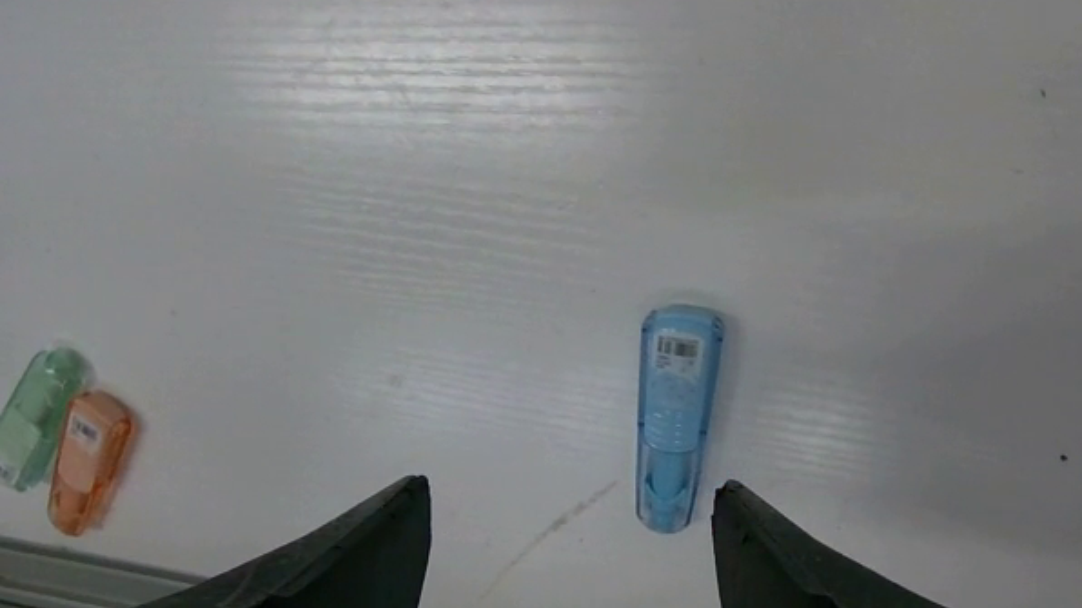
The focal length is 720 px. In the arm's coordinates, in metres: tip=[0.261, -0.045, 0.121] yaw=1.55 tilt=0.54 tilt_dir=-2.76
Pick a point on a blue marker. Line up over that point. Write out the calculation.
Blue marker: pixel (679, 334)
Going straight down, the gripper lands at: (648, 358)
Error right in the image ≈ 0.010 m
Error up in the image ≈ 0.008 m
Image right, in the arm's axes = (cos(yaw), sin(yaw)) = (cos(1.55), sin(1.55)) = (0.021, 1.000)
Image up, in the arm's axes = (-sin(yaw), cos(yaw)) = (-1.000, 0.021)
Move = error right · image right + error up · image up = 0.010 · (0.021, 1.000) + 0.008 · (-1.000, 0.021) = (-0.008, 0.010) m
Goal = tip + move = (0.261, -0.045) + (-0.008, 0.010) = (0.253, -0.035) m
Length of the move = √((-0.008)² + 0.010²) = 0.013 m
Already lined up (within 0.02 m)? 0.013 < 0.02, so yes
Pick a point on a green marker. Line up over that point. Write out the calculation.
Green marker: pixel (55, 376)
Going straight down, the gripper lands at: (648, 358)
Error right in the image ≈ -0.261 m
Error up in the image ≈ -0.029 m
Image right, in the arm's axes = (cos(yaw), sin(yaw)) = (cos(1.55), sin(1.55)) = (0.021, 1.000)
Image up, in the arm's axes = (-sin(yaw), cos(yaw)) = (-1.000, 0.021)
Move = error right · image right + error up · image up = -0.261 · (0.021, 1.000) + (-0.029) · (-1.000, 0.021) = (0.024, -0.262) m
Goal = tip + move = (0.261, -0.045) + (0.024, -0.262) = (0.285, -0.307) m
Length of the move = √(0.024² + (-0.262)²) = 0.263 m
Already lined up (within 0.02 m)? 0.263 ≥ 0.02, so no
